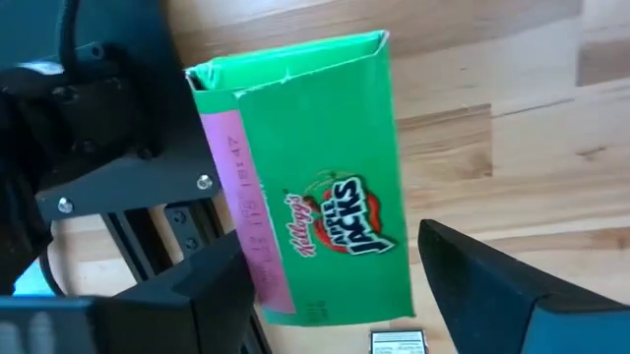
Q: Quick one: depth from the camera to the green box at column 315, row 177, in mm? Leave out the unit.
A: 66
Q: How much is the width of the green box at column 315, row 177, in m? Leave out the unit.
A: 0.038
